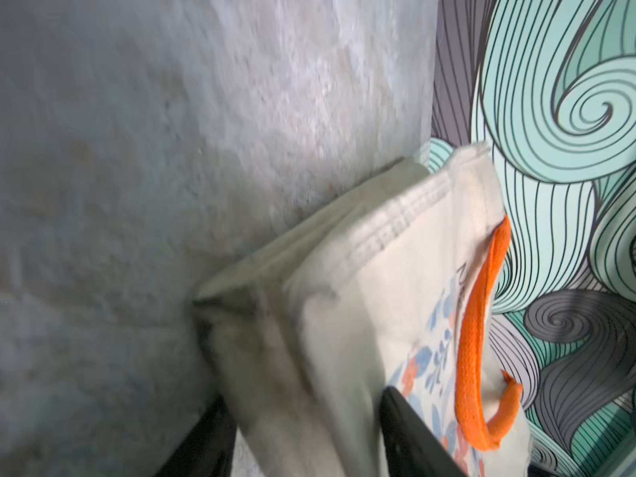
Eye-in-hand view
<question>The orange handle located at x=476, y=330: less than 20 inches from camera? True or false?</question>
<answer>True.</answer>
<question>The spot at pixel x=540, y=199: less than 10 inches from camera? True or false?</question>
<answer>False.</answer>
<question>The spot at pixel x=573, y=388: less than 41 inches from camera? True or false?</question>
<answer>True.</answer>
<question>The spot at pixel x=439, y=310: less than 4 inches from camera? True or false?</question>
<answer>False.</answer>
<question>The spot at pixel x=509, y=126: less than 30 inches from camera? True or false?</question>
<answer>True.</answer>
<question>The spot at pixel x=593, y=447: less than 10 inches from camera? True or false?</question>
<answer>False.</answer>
